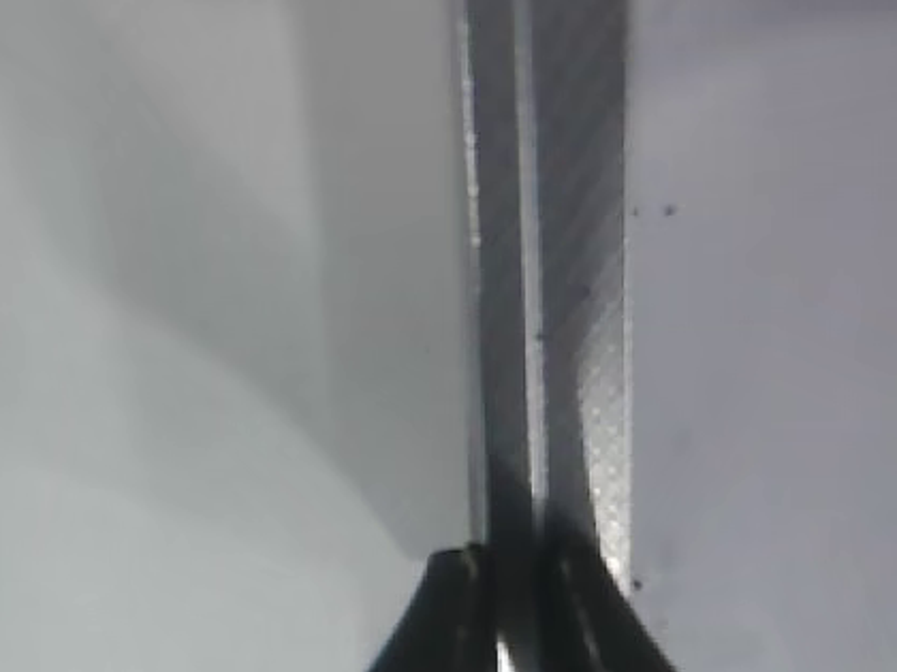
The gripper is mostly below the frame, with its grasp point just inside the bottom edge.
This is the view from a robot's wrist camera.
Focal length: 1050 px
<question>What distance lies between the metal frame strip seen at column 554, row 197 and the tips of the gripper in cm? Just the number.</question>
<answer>5</answer>
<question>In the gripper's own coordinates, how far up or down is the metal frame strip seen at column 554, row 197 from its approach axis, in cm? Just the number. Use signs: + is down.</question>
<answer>-5</answer>
